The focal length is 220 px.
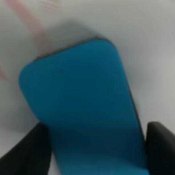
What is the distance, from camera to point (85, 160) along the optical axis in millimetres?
114

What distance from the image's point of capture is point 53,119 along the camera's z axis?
10.8 cm

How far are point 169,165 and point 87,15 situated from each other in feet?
0.24

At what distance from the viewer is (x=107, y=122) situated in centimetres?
10.8

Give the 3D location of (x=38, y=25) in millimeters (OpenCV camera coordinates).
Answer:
(-24, -29, 105)

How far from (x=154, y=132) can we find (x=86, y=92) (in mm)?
35

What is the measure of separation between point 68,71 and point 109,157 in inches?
1.93

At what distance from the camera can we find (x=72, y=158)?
0.374ft

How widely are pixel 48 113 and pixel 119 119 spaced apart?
35 mm

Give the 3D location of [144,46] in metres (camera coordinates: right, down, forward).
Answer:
(0.028, -0.020, 0.111)

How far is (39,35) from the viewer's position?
10.7cm

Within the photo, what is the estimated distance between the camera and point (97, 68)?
0.326 ft

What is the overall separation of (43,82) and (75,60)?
1.9cm

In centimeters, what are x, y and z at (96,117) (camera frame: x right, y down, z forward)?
(0.4, 1.5, 10.7)

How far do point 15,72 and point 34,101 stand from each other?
0.065 ft

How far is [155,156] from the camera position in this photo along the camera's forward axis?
101 millimetres

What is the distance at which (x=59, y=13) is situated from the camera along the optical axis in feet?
0.34

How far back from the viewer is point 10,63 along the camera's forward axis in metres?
0.11
